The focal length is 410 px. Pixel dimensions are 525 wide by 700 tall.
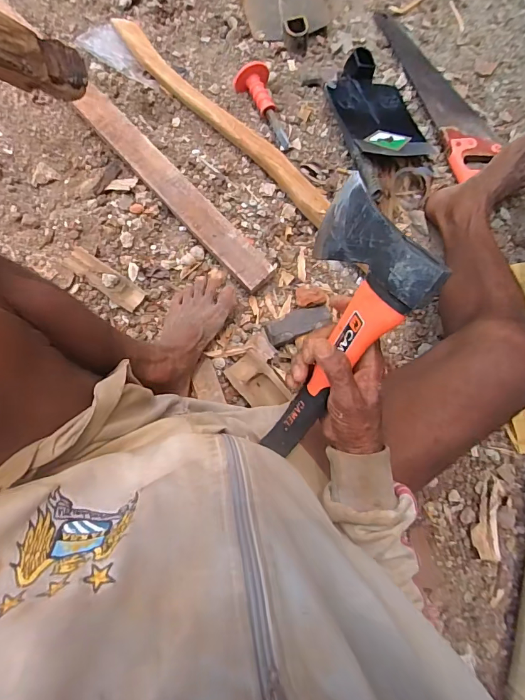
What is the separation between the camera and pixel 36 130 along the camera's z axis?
77.1cm

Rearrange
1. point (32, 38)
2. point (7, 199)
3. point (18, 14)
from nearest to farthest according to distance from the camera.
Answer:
point (32, 38)
point (7, 199)
point (18, 14)

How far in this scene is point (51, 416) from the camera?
0.354 metres

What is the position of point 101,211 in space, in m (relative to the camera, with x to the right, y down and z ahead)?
(-0.290, -0.253, 0.724)

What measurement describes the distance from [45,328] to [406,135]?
734mm

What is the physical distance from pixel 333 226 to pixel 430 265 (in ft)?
0.361

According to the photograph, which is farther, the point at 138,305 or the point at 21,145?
the point at 21,145

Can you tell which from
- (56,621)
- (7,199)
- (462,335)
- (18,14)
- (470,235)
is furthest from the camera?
(18,14)

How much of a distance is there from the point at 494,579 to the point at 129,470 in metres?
0.651

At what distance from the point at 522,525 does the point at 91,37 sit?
1238 millimetres

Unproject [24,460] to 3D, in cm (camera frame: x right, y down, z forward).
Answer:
(-19.6, 8.9, 34.1)

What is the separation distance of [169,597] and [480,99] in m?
0.993

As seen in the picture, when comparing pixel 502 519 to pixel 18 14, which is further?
pixel 18 14

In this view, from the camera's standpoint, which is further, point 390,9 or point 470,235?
point 390,9

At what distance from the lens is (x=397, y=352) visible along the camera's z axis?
73.2cm

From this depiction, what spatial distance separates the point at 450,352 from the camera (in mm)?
459

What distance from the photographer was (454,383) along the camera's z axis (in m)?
0.452

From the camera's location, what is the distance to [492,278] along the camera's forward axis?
578 millimetres

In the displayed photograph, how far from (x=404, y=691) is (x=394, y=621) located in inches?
1.79

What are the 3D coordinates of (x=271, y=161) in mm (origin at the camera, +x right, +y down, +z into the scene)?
(18, -354, 747)

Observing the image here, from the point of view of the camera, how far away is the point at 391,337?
73.2cm

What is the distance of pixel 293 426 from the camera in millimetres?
449

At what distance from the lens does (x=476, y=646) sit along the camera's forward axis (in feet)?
2.160
